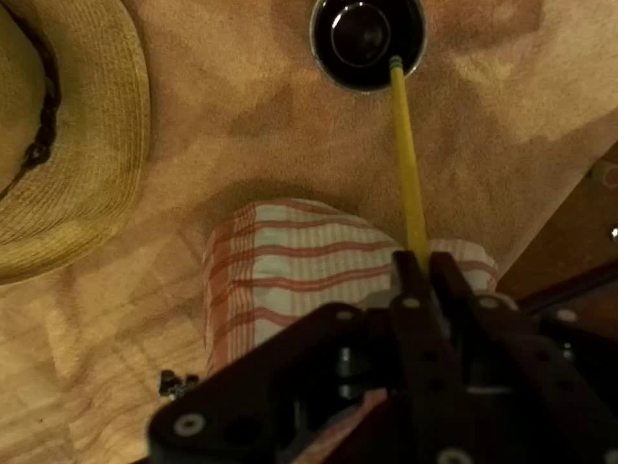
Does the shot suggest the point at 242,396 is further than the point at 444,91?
No

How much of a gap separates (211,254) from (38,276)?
178 millimetres

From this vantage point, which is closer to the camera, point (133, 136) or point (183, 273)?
point (133, 136)

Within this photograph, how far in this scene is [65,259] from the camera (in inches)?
16.92

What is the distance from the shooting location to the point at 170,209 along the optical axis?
1.420 ft

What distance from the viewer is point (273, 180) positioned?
0.419 meters

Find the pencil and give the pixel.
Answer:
(407, 161)

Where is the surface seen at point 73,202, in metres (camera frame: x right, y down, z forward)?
(-0.188, -0.024, 0.391)

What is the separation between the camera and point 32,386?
0.514 metres

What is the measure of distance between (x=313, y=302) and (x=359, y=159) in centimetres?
16.3

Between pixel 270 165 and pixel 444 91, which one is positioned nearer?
pixel 444 91

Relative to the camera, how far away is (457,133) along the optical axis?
39.6 cm

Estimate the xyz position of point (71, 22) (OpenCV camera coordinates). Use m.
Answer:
(-0.177, -0.157, 0.365)

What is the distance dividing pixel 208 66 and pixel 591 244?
0.378 meters

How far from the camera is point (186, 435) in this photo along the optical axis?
8.3 centimetres

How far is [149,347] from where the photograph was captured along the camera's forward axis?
487mm

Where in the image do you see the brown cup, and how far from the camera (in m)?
(364, 38), 0.366 m

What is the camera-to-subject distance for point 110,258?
1.483 ft

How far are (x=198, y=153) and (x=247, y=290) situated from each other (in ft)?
0.552
